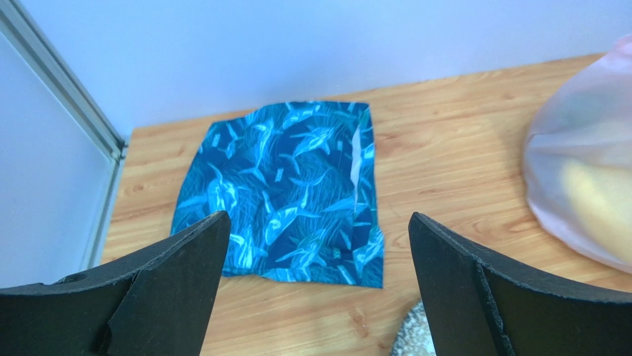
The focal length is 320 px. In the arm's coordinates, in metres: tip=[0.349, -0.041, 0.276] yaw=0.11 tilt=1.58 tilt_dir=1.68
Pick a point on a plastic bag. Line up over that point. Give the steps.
Plastic bag: pixel (578, 144)
Spot straight below the gripper: (334, 353)
Offset right in the picture ≈ 0.309 m
Offset up in the picture ≈ 0.214 m
Picture right, in the arm's axes = (cos(yaw), sin(yaw)) = (cos(0.11), sin(0.11)) = (0.994, 0.110)
Picture up, in the arm's axes = (-sin(yaw), cos(yaw)) = (-0.110, 0.994)
Move = offset right × picture right + offset up × picture up = 0.309 × (0.994, 0.110) + 0.214 × (-0.110, 0.994) = (0.284, 0.247) m
Goal = tip + move = (0.349, -0.041) + (0.284, 0.247) = (0.633, 0.206) m
Length of the move = √(0.284² + 0.247²) = 0.376 m
Lined up before moving (within 0.02 m)? 0.376 ≥ 0.02, so no
